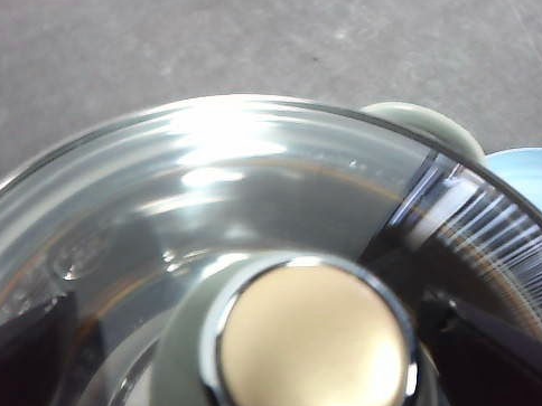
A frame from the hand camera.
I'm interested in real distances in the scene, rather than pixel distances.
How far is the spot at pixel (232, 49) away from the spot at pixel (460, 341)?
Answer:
358 millimeters.
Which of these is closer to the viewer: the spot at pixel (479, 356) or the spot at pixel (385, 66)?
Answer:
The spot at pixel (479, 356).
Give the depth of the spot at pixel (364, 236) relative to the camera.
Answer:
210 millimeters.
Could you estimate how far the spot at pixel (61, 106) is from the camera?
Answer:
375 millimeters.
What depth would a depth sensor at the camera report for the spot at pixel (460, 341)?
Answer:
114 millimeters.
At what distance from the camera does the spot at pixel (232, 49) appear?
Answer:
425 millimeters.
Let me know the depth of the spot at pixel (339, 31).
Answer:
450 millimeters.
